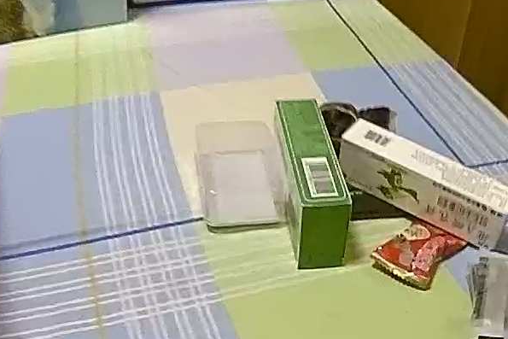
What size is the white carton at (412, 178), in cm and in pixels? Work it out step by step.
Real size ≈ 12.5 cm
Endpoints: (341, 146), (505, 221)
Size in pixels = sqrt((505 - 341)^2 + (221 - 146)^2) = 180 px
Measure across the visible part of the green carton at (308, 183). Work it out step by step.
Real size ≈ 3.6 cm
Endpoints: (286, 186), (344, 179)
Size in pixels = sqrt((344 - 286)^2 + (186 - 179)^2) = 58 px
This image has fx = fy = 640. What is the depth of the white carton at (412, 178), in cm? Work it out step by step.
Distance from the camera = focal length * real size / size in pixels = 640 * 12.5 / 180 = 44.4 cm
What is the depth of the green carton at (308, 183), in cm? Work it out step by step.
Distance from the camera = focal length * real size / size in pixels = 640 * 3.6 / 58 = 39.7 cm
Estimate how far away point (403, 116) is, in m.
0.561
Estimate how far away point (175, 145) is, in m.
0.496
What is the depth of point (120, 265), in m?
0.394
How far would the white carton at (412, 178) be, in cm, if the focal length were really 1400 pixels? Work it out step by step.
Distance from the camera = focal length * real size / size in pixels = 1400 * 12.5 / 180 = 97.2 cm
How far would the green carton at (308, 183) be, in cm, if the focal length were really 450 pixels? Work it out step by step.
Distance from the camera = focal length * real size / size in pixels = 450 * 3.6 / 58 = 27.9 cm
